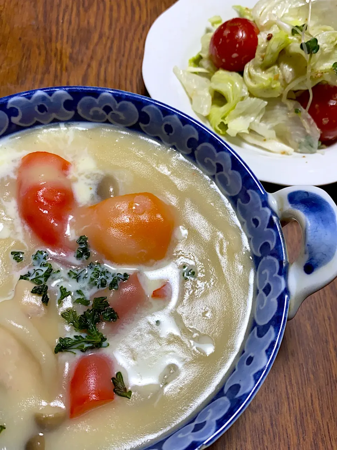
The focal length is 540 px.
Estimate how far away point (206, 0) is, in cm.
34.7
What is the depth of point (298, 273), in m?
0.202
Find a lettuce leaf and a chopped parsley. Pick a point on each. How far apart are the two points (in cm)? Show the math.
Lettuce leaf: at (266, 65), depth ~ 32.8 cm
Chopped parsley: at (86, 326), depth ~ 20.7 cm
Offset across the image ~ 16.3 cm
Depth offset = 32.8 - 20.7 = 12.1 cm
Distance = sqrt(offset across the image**2 + depth offset**2) = sqrt(16.3**2 + 12.1**2) = 20.3 cm
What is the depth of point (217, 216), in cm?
23.5
